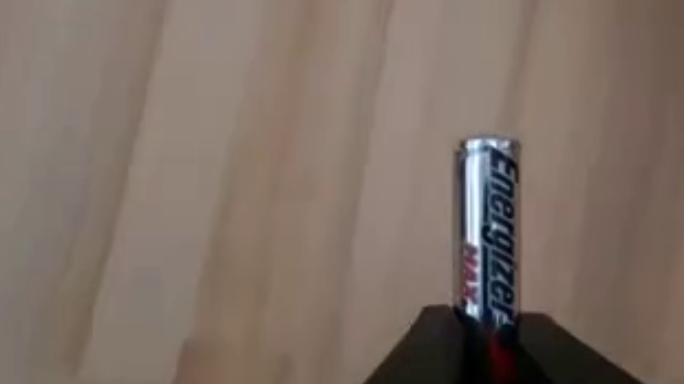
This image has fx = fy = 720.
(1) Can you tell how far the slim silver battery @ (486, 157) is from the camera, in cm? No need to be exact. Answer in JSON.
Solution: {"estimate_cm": 10}
